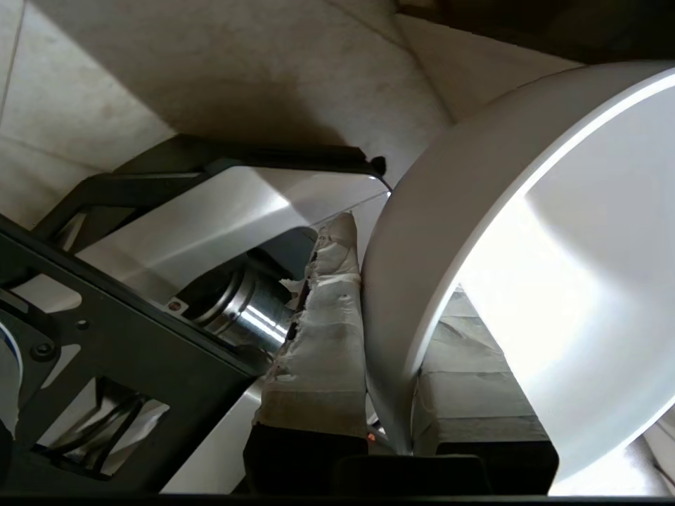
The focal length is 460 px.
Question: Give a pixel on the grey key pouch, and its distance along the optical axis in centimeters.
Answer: No grey key pouch in view, so I can't say.

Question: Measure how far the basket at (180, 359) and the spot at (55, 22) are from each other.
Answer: The camera can't see the basket from here.

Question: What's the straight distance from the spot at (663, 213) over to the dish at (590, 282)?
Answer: approx 2.7 centimetres

